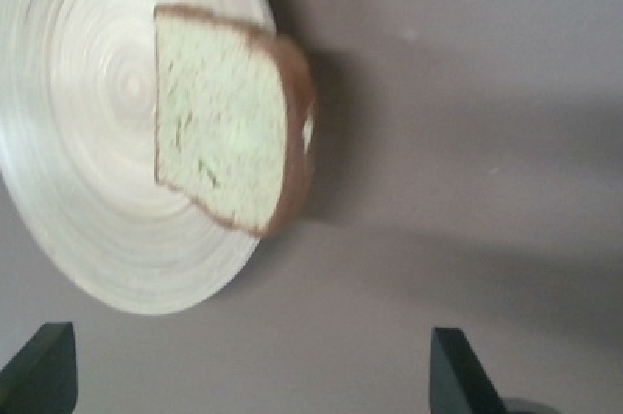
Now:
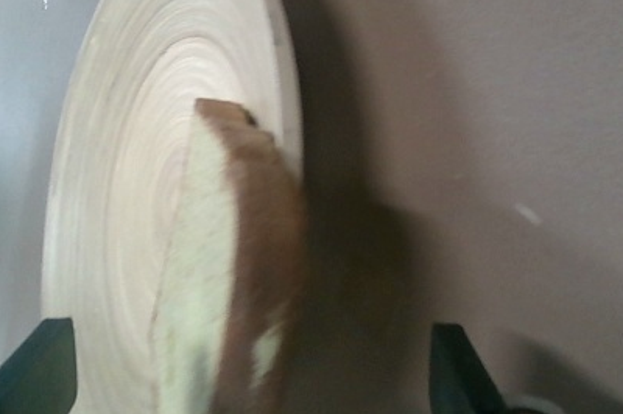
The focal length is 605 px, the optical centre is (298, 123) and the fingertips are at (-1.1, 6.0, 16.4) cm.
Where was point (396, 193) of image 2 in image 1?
[325, 42]
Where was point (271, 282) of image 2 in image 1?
[304, 95]
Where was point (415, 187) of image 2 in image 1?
[336, 35]
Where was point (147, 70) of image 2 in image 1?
out of view
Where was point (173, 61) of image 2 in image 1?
out of view
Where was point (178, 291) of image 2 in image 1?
[203, 133]
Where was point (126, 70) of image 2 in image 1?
out of view
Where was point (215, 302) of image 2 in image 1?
[269, 115]
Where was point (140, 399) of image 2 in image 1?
[148, 231]
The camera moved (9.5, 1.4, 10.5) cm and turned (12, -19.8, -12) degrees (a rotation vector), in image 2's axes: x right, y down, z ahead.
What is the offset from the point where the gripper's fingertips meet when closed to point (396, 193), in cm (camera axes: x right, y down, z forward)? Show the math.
In image 1: (325, 42)
Lens distortion: small
Corrected for the turn = (325, 42) rotated by (-12, 19.8, 12) degrees = (550, 200)
Disparity in x = 550 - 396 = 154 px
Pixels from centre = 550 - 298 = 252 px
Depth = (focal length × move right - pixels from centre × move ahead) / disparity = (605 × 9.5 - 252 × 10.5) / 154 = (5747.5 - 2646) / 154 = 3101.5 / 154 = 20.1 cm
Right of the camera = (x - centre x) × depth / focal length = (396 - 298) × 20.1 / 605 = 3.3 cm
Down from the camera = (y - centre y) × depth / focal length = (193 - 123) × 20.1 / 605 = 2.3 cm
From the fingertips = (right, down, depth) - fingertips = (3.3, 2.3, 20.1) - (-1.1, 6.0, 16.4) = (4.4, -3.7, 3.7) cm
Would closing now pinch that exact spot? no
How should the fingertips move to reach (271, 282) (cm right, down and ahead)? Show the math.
In image 1: (304, 95)
Lens distortion: small
Corrected for the turn = (304, 95) rotated by (-12, 19.8, 12) degrees = (516, 251)
Disparity in x = 516 - 271 = 245 px
Pixels from centre = 516 - 298 = 218 px
Depth = (focal length × move right - pixels from centre × move ahead) / disparity = (605 × 9.5 - 218 × 10.5) / 245 = (5747.5 - 2289) / 245 = 3458.5 / 245 = 14.1 cm
Right of the camera = (x - centre x) × depth / focal length = (271 - 298) × 14.1 / 605 = -0.6 cm
Down from the camera = (y - centre y) × depth / focal length = (282 - 123) × 14.1 / 605 = 3.7 cm
From the fingertips = (right, down, depth) - fingertips = (-0.6, 3.7, 14.1) - (-1.1, 6.0, 16.4) = (0.5, -2.3, -2.3) cm
Would closing now pinch that exact spot? no
